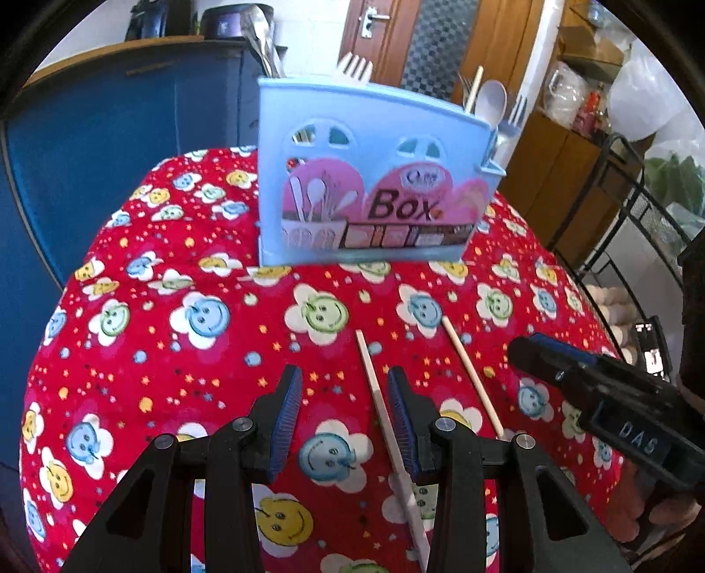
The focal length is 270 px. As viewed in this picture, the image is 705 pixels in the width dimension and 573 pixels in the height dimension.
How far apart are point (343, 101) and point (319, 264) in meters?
0.117

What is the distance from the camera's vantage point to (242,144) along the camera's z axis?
0.928m

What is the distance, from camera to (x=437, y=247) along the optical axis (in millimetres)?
220

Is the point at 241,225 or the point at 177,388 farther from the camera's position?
the point at 241,225

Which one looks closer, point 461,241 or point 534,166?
point 461,241

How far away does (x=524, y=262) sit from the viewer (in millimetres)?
273

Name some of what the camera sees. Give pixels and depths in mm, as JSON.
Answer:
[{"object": "blue utensil box", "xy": [375, 176], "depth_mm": 150}]

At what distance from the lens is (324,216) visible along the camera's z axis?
0.554 ft

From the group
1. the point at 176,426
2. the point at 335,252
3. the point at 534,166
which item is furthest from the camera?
the point at 534,166

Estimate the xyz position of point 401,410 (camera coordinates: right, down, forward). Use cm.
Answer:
(1.9, 3.7, 8.8)

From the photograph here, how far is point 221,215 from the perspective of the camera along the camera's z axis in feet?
0.791

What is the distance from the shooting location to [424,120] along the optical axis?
127 millimetres

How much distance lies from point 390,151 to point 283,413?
143mm

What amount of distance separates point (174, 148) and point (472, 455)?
32.28 inches

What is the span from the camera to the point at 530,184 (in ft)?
2.813

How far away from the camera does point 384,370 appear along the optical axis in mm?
157

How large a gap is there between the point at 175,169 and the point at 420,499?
442mm

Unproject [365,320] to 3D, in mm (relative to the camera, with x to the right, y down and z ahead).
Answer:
(12, 11, 174)
